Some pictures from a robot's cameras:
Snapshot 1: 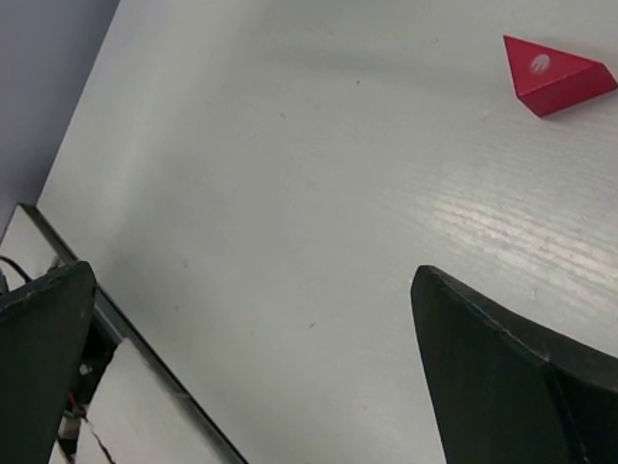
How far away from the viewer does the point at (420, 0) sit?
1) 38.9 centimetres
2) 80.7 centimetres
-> 1
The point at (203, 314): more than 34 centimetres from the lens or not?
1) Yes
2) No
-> 1
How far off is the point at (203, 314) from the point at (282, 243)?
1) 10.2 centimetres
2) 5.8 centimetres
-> 1
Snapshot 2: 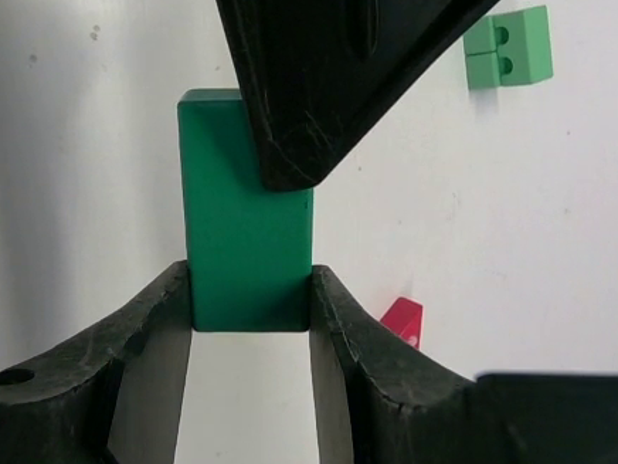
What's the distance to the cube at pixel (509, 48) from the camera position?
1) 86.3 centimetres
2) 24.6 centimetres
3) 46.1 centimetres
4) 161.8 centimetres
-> 3
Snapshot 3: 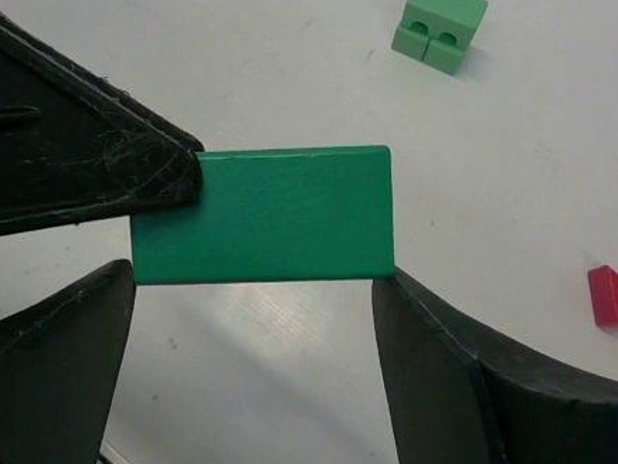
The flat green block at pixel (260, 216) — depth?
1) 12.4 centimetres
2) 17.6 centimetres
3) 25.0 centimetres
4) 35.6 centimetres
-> 1
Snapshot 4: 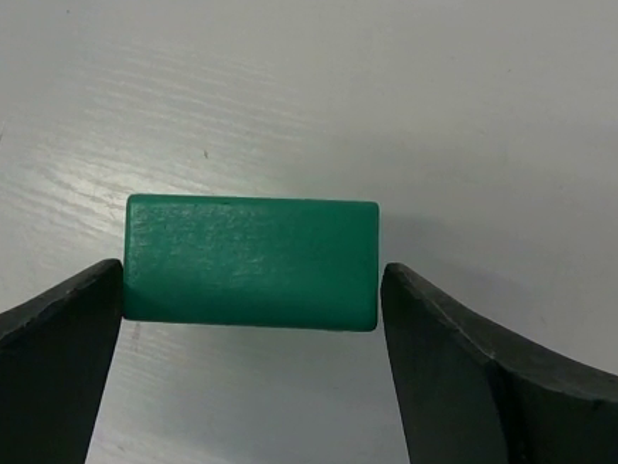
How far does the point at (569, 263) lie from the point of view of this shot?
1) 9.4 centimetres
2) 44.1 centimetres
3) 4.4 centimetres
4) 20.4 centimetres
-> 4
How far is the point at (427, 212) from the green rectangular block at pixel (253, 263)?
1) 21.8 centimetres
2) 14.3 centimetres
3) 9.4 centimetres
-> 3
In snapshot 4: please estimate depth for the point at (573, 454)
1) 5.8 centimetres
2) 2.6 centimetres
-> 1
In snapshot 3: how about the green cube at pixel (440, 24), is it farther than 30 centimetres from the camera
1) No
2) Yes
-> 2
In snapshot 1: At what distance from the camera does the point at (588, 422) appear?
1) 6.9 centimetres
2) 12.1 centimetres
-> 1
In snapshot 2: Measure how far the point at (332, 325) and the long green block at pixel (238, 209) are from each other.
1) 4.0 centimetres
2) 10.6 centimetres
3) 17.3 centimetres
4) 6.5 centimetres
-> 1
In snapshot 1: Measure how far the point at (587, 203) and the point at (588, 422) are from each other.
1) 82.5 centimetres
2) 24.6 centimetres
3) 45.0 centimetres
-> 2
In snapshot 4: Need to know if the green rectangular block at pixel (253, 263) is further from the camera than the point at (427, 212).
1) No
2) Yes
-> 1
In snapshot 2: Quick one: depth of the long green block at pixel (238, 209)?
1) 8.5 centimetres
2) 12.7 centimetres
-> 2
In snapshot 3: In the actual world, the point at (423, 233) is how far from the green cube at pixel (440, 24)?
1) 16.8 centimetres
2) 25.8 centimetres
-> 1
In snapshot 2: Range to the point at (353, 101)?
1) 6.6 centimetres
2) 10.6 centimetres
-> 2
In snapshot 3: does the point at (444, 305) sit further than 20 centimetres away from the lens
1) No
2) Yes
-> 1
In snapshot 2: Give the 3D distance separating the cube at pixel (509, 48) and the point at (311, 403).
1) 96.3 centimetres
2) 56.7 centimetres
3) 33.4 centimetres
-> 3
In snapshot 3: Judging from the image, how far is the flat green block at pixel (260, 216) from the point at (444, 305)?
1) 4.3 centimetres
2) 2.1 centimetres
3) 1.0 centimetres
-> 1
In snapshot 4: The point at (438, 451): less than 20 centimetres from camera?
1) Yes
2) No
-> 1
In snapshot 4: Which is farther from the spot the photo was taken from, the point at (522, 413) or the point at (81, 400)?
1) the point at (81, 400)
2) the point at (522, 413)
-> 1
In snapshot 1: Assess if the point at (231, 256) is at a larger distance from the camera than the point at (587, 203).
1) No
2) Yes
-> 2
